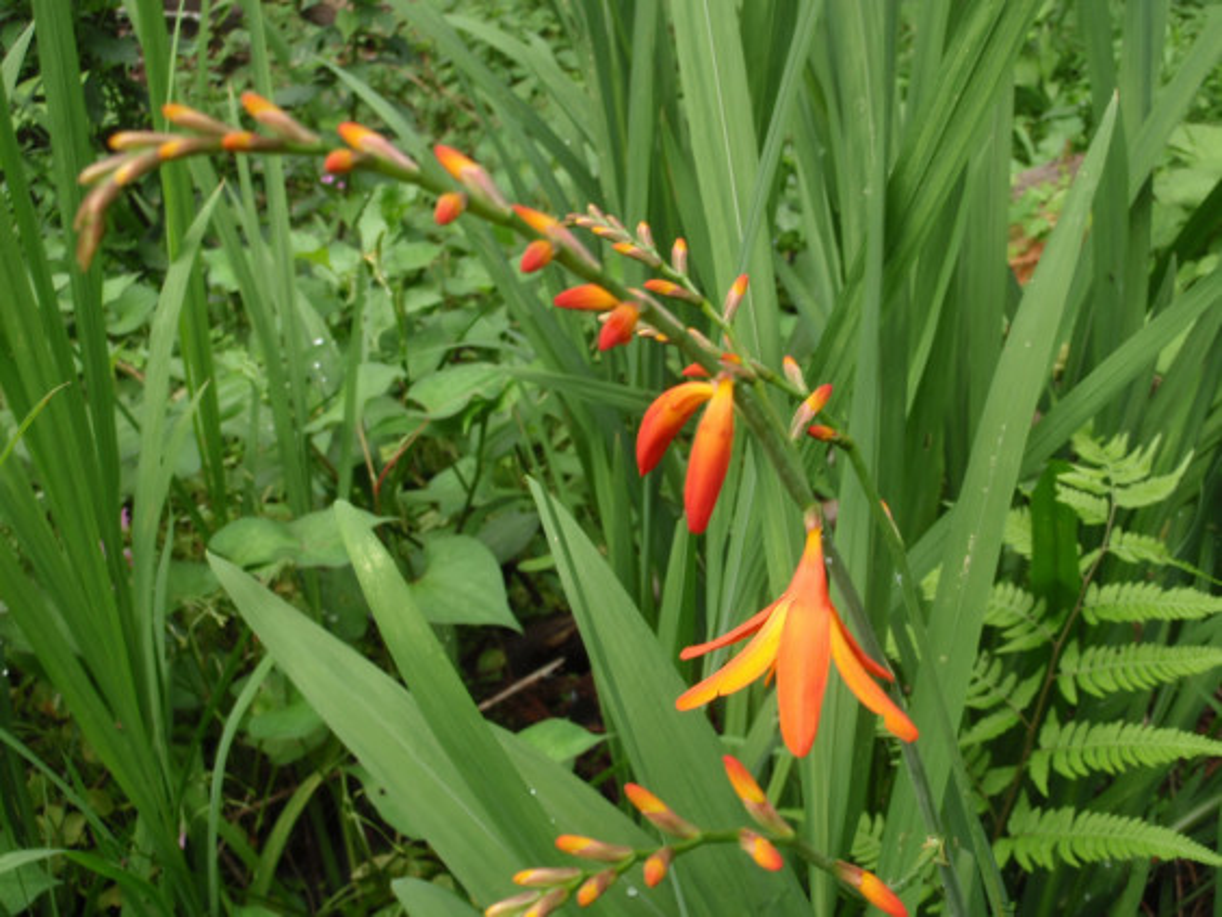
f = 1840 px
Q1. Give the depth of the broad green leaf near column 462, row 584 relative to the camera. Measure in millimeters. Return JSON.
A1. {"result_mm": 521}

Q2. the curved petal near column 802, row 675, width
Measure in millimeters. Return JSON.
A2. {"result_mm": 8}

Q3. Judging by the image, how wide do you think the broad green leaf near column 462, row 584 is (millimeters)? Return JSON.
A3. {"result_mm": 35}

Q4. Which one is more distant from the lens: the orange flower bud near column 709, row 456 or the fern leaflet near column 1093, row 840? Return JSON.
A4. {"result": "fern leaflet"}

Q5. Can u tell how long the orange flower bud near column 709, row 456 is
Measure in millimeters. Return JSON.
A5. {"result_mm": 25}

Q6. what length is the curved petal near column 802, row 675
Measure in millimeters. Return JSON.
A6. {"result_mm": 25}

